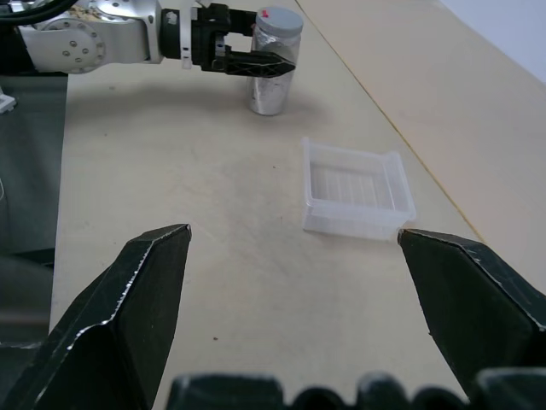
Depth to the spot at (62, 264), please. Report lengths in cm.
25.7cm

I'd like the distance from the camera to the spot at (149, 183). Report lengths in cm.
32.2cm

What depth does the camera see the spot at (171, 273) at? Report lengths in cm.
8.5cm

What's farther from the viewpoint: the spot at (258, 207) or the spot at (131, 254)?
The spot at (258, 207)

